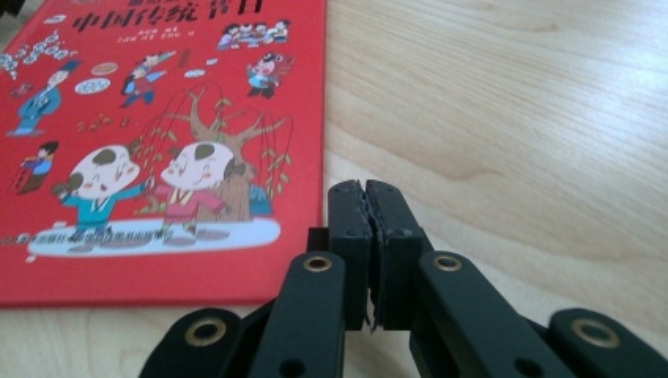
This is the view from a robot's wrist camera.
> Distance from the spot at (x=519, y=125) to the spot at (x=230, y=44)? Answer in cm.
13.8 cm
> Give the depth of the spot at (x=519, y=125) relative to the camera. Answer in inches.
5.5 in
